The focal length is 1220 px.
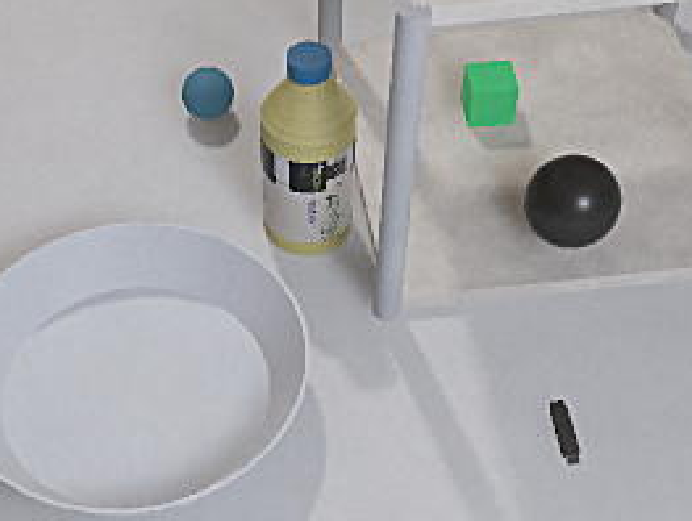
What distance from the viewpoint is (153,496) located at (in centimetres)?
77.0

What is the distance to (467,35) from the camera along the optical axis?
1067 millimetres

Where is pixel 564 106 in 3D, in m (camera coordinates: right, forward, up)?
(0.171, 1.010, 0.121)

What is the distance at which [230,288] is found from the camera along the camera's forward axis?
2.849 ft

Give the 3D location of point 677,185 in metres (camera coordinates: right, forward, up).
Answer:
(0.245, 0.954, 0.055)

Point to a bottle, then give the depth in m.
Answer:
(309, 156), 0.839 m

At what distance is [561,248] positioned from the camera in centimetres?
90.9

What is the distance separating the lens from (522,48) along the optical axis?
1.057 m

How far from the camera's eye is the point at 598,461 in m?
0.805

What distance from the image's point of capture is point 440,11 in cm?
69.2

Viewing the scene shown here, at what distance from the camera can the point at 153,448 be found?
2.605 feet

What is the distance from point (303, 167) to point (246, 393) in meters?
0.160

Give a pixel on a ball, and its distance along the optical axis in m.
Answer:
[572, 201], 0.860 m

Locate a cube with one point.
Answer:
(490, 93)
